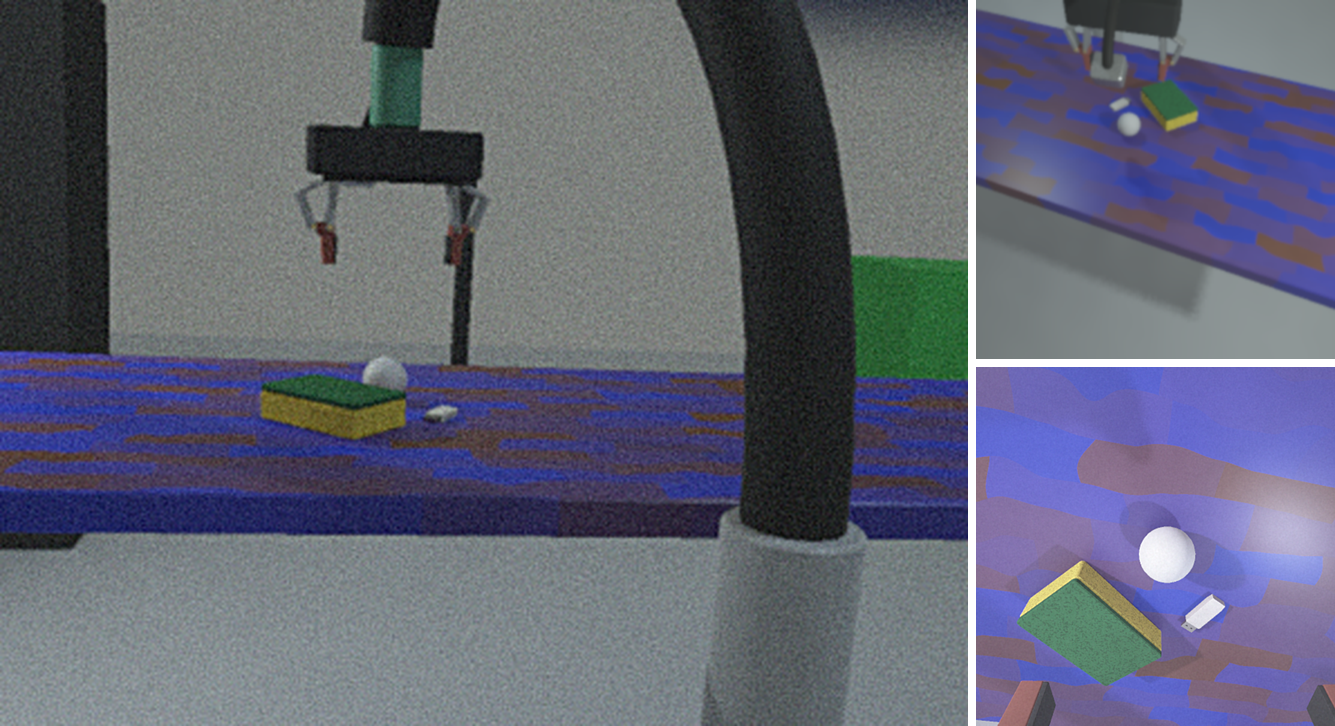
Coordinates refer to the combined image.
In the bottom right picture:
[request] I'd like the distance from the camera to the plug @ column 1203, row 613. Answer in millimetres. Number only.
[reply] 269
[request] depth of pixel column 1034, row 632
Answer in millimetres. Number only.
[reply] 247
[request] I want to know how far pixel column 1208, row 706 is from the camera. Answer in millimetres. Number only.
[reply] 355
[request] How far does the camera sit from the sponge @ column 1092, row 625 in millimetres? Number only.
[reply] 243
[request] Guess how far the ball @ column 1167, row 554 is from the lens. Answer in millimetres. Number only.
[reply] 198
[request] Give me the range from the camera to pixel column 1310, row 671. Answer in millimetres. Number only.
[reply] 322
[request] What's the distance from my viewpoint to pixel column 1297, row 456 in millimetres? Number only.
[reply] 204
